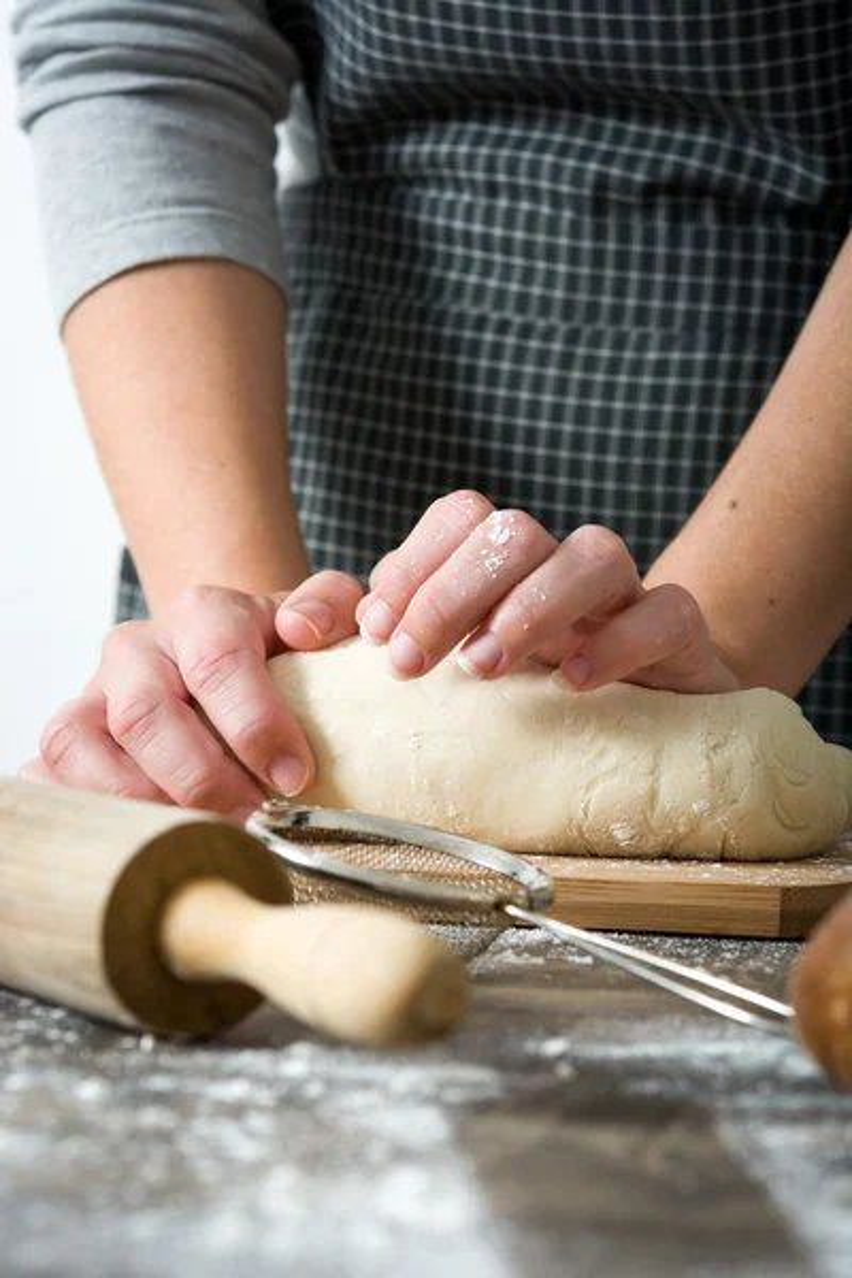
1. From the camera, how far is the sieve mesh at (414, 867)?
(A) 514 millimeters (B) 736 millimeters (C) 1054 millimeters (D) 1509 millimeters
B
2. farther from camera: the surface at (510, 371) or the wooden rolling pin handle at (320, 963)?
(A) the surface at (510, 371) (B) the wooden rolling pin handle at (320, 963)
A
3. i need the depth for the surface at (493, 137)
(A) 1015 millimeters (B) 583 millimeters (C) 335 millimeters
A
4. Tell me the distance from the viewpoint to the surface at (350, 927).
(A) 552 millimeters (B) 310 millimeters (C) 174 millimeters
A
